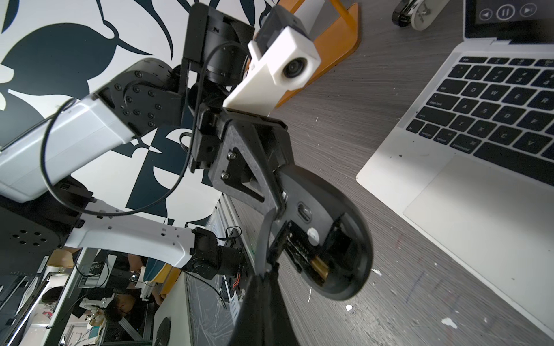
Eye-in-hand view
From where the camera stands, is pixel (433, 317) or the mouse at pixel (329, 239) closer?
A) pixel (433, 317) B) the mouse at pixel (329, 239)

B)

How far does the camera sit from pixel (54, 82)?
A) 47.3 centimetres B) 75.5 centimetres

A)

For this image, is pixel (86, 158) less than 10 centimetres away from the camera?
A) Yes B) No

B)

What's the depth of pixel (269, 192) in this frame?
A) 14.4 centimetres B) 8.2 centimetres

A)

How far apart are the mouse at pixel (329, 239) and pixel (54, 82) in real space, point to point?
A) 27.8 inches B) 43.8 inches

A)

